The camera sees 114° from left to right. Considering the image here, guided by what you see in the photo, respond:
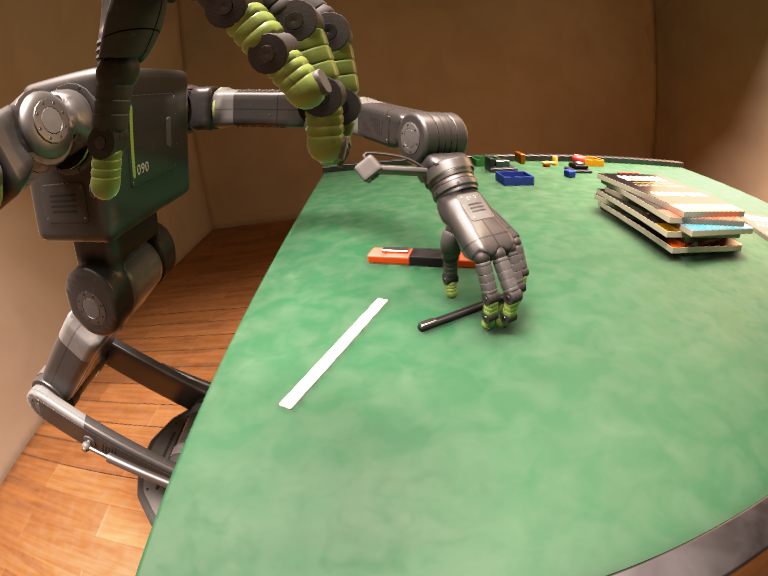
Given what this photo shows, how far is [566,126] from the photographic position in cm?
313.2

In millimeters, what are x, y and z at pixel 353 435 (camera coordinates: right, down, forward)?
(-27, 129, 319)

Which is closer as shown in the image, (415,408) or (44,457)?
(415,408)

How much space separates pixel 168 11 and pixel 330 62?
12.094 feet

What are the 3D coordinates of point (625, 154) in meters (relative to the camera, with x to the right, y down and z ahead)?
(2.472, -1.367, 3.242)

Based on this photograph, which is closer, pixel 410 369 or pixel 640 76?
pixel 410 369

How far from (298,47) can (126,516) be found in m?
1.388

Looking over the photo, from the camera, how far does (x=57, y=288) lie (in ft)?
4.783

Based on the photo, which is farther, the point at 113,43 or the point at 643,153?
the point at 643,153

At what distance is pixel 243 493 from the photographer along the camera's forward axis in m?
0.265

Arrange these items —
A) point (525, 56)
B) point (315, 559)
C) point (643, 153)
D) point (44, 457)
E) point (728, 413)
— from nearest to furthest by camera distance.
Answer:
1. point (315, 559)
2. point (728, 413)
3. point (44, 457)
4. point (525, 56)
5. point (643, 153)

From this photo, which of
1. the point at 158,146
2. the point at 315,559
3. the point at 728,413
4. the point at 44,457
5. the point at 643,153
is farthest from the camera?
the point at 643,153

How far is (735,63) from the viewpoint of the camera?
177.1 centimetres

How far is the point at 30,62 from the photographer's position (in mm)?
1085

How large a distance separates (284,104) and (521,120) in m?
3.086

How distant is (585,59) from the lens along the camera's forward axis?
2.815 m

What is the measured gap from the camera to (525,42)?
9.090 feet

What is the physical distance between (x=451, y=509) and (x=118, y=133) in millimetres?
310

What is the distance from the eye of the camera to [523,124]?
123.34 inches

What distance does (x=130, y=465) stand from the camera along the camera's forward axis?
25.16 inches

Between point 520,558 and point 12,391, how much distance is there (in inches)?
76.28

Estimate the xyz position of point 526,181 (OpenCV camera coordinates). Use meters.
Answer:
(0.418, -0.312, 1.048)

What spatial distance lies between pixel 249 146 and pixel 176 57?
1.108 m
